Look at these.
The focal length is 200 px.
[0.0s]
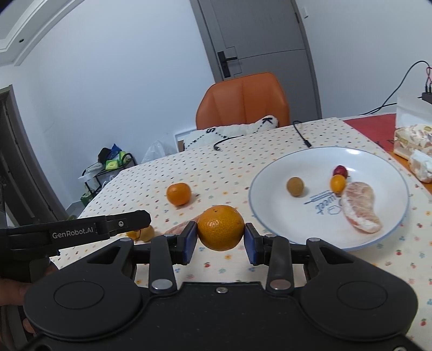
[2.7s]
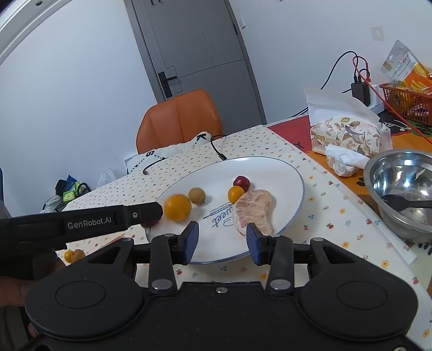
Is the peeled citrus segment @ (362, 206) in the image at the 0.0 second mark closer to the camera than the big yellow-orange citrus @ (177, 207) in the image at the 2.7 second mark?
yes
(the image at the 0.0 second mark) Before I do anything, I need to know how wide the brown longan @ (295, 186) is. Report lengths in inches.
1
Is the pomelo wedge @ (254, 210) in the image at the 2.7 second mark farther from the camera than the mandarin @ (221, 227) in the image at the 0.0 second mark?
yes
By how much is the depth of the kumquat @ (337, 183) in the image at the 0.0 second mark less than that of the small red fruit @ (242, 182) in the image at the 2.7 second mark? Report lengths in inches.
2
